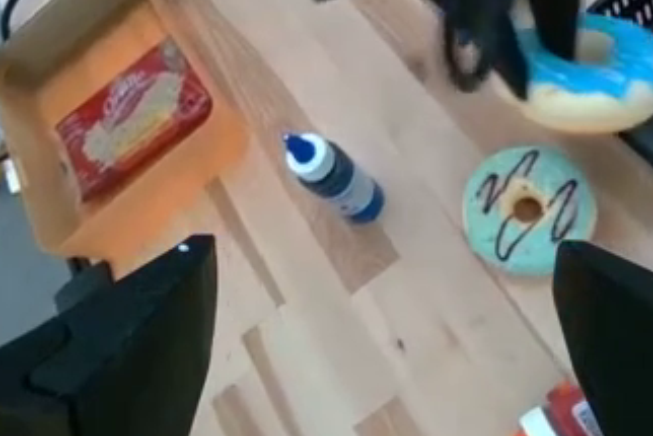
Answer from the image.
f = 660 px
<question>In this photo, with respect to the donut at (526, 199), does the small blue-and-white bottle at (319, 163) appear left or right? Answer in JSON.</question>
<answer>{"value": "left"}</answer>
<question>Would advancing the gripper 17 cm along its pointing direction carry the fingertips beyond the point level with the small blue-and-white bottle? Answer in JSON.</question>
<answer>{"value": false}</answer>
